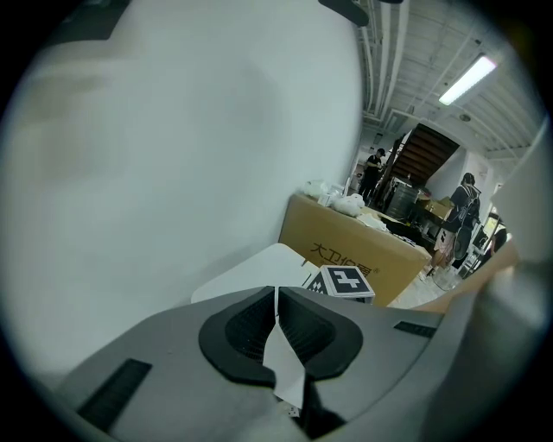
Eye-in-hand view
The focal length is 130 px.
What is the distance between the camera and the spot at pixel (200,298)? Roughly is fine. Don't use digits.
two hundred seventy-five millimetres
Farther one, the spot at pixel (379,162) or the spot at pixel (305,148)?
the spot at pixel (379,162)
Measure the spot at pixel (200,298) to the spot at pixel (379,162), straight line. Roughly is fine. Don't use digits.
four thousand six hundred ninety-seven millimetres
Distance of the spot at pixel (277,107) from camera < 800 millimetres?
yes
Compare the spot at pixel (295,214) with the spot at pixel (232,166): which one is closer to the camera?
the spot at pixel (232,166)
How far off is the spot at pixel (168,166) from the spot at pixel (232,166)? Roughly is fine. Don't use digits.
one hundred seventy-eight millimetres
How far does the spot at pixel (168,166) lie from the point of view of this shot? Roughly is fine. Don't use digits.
two hundred eighteen millimetres
